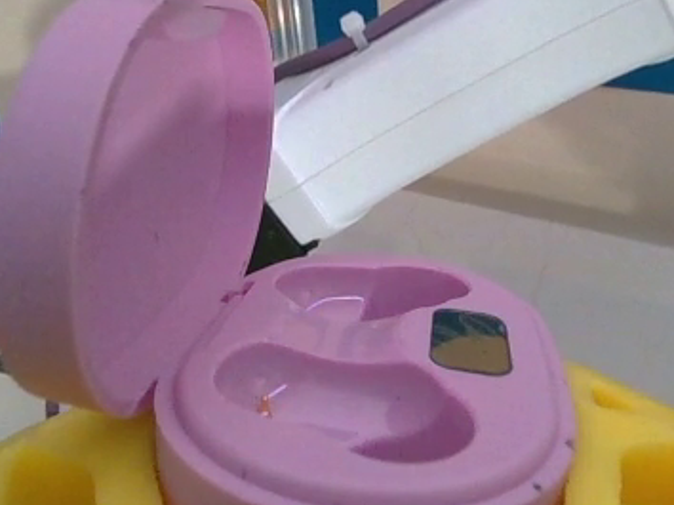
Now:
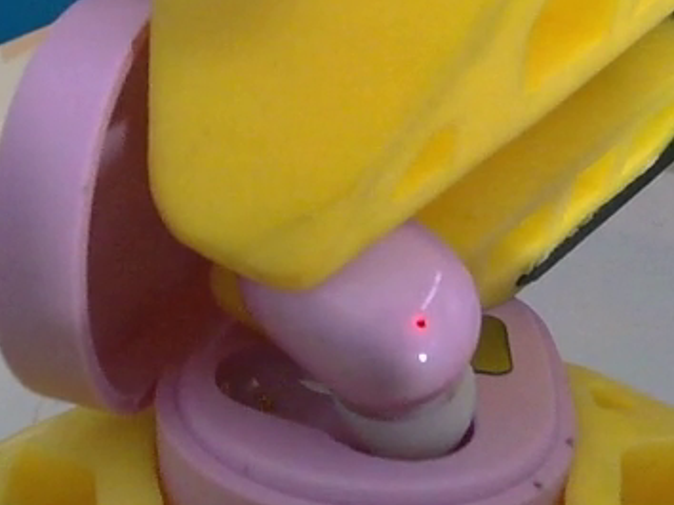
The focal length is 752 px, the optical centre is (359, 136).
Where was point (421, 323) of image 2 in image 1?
moved
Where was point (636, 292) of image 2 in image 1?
[672, 367]
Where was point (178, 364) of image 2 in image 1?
on the gripper
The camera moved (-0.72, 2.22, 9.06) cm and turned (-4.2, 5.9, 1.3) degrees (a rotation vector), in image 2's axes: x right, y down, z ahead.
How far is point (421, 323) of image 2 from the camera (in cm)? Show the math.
Same point in image 1: it moved, so can't triangulate
Depth ≈ 5.4 cm
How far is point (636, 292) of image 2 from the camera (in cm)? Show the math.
Same point in image 1: (672, 367)
Lens distortion: small
Without the rotation = (672, 367) rotated by (4.2, -5.9, -1.3) degrees = (584, 295)
Disparity in x = 584 − 636 = -52 px
Pixels from centre = 584 − 359 = 225 px
Depth = (focal length × move right − pixels from centre × move ahead) / disparity = (752 × (-0.72) − 225 × 9.06) / (-52) = (-541.44 − 2038.5) / (-52) = -2579.94 / (-52) = 49.6 cm
